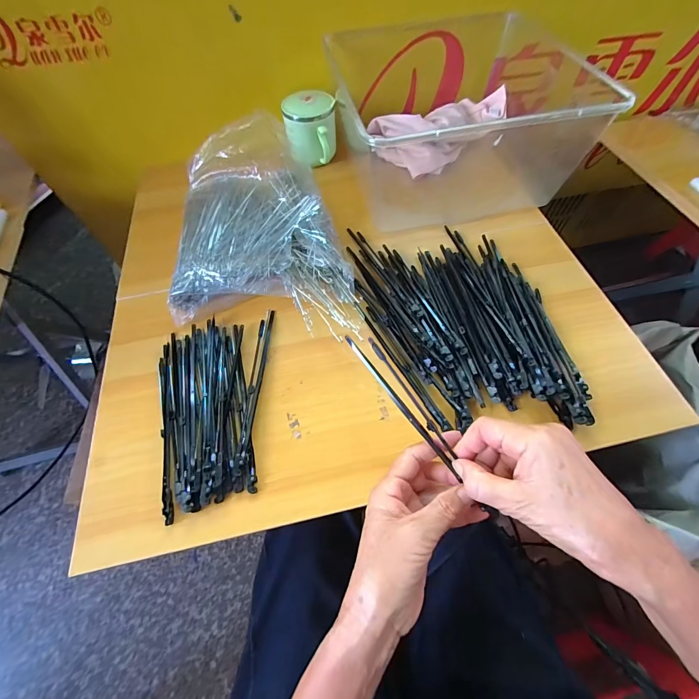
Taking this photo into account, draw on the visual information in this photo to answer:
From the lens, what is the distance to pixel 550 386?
317mm

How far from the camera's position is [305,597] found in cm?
30.8

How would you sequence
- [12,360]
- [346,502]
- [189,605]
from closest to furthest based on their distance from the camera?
1. [346,502]
2. [189,605]
3. [12,360]

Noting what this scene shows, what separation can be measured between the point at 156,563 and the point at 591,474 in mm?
870

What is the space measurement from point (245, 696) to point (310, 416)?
0.851 feet

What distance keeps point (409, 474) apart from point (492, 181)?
0.454 meters

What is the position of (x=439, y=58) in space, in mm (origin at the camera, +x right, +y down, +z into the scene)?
(142, -459, 515)

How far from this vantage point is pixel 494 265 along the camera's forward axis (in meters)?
0.412

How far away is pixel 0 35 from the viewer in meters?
0.400

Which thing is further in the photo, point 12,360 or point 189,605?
point 12,360

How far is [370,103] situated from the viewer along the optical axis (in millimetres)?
549

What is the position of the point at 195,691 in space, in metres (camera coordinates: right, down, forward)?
(-0.290, 0.643, 0.613)

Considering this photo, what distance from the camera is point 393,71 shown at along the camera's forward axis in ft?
1.714

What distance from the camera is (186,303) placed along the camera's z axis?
0.385 metres

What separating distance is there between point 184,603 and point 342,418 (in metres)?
0.668

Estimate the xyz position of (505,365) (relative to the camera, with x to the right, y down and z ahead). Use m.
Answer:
(0.160, 0.016, 0.335)

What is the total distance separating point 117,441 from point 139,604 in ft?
1.974

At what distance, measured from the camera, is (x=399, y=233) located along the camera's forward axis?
0.454 metres

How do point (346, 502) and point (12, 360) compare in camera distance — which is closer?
point (346, 502)

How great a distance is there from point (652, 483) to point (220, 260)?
787 millimetres

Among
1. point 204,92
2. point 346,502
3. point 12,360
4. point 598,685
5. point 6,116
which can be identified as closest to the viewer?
point 346,502

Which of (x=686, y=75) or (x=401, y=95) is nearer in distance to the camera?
(x=401, y=95)

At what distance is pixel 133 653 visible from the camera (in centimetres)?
64.1
